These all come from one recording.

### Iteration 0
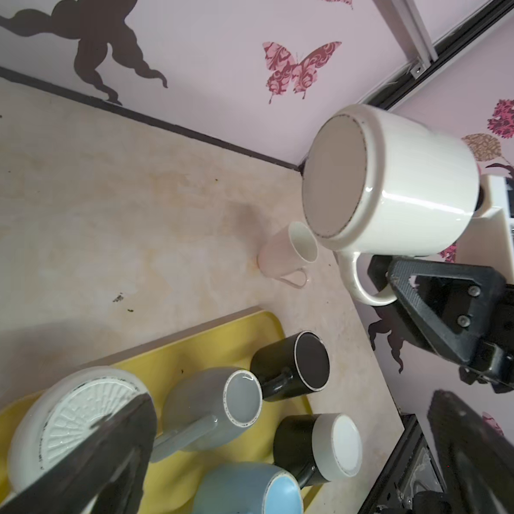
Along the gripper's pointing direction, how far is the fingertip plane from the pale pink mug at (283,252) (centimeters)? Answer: 39.5cm.
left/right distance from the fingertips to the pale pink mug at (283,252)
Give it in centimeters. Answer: Probably 1.2cm to the left.

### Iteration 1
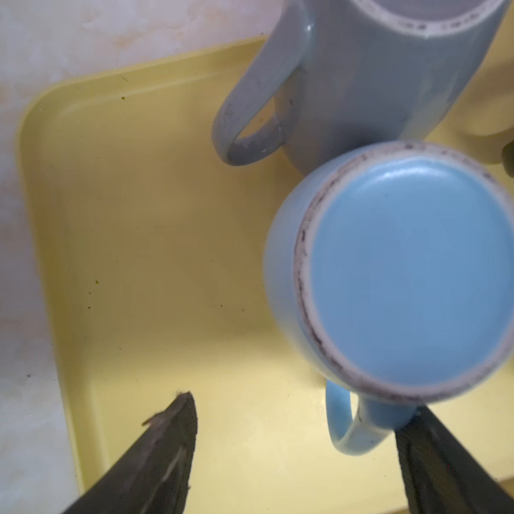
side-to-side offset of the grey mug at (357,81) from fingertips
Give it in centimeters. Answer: About 2.0cm to the right, I think.
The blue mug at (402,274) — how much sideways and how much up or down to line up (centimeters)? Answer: Adjust 2.6cm to the right and 5.3cm up.

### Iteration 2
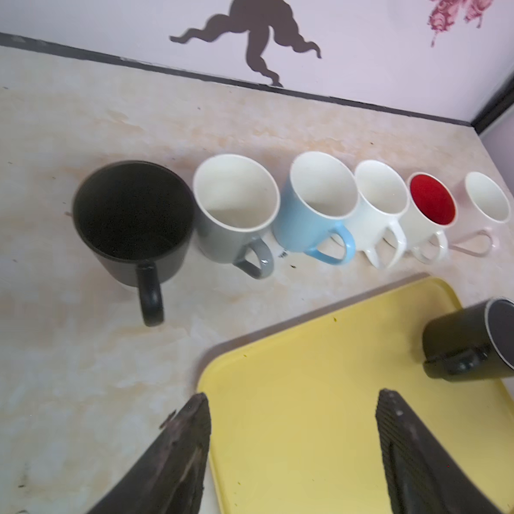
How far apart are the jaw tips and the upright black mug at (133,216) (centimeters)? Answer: roughly 26.0cm
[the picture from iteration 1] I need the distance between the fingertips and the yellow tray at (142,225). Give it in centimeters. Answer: I estimate 12.7cm.
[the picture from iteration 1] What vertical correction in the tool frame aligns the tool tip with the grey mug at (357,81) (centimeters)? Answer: Estimate: 9.1cm up.
